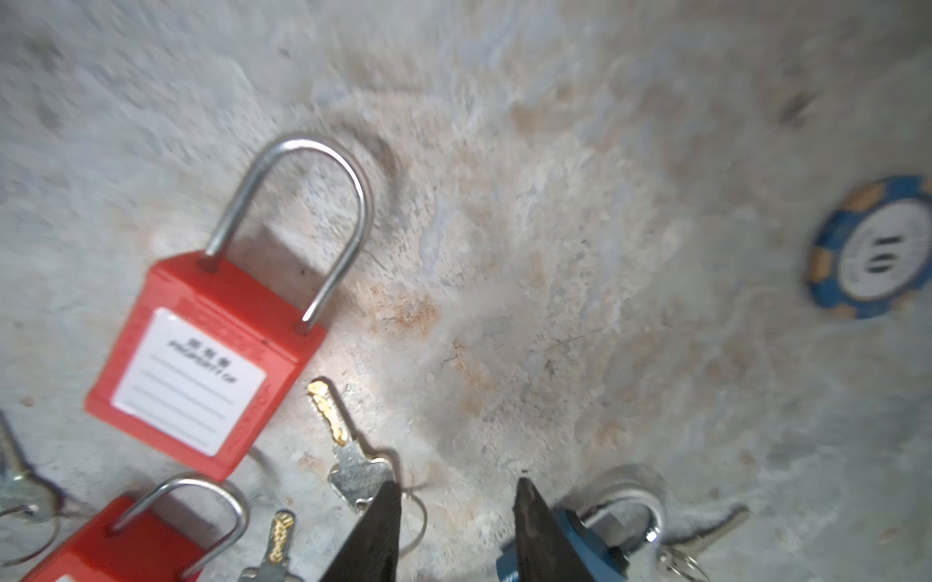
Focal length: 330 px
> If a robot misplaced the loose key at (x=347, y=443) onto the blue padlock at (x=590, y=550)'s location, which direction in the image fixes it, left or right?
left
> If the loose key at (x=347, y=443) tows the blue padlock at (x=590, y=550) behind it, which way is the pair heading in the image, right or left?
left
